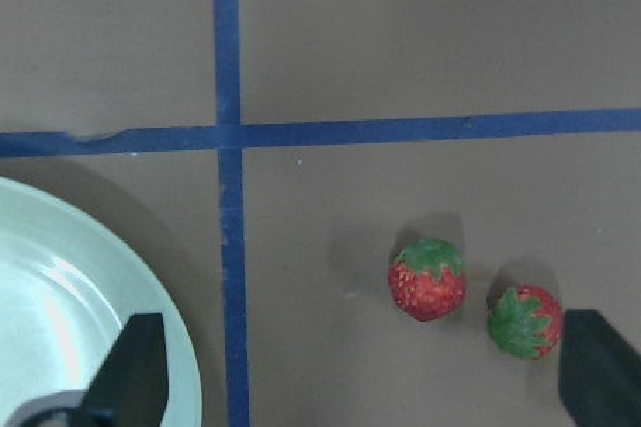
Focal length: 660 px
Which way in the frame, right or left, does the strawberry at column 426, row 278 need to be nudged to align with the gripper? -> left
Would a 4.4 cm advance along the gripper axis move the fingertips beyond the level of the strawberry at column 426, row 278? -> Nope.
